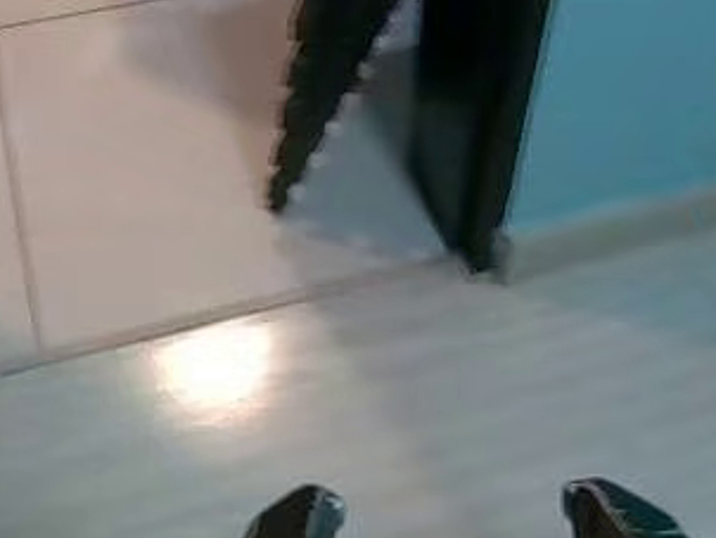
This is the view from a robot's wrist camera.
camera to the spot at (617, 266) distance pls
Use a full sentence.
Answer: From the viewpoint of this photo, the spot at (617, 266) is 1.010 m away.
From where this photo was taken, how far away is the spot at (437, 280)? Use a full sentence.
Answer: The photo places the spot at (437, 280) at a depth of 0.999 m.
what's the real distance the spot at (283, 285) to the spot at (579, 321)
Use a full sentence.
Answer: In the real scene, the spot at (283, 285) and the spot at (579, 321) are separated by 0.300 m, point to point.
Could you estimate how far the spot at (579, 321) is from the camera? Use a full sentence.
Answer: The distance between the lens and the spot at (579, 321) is 0.969 m.
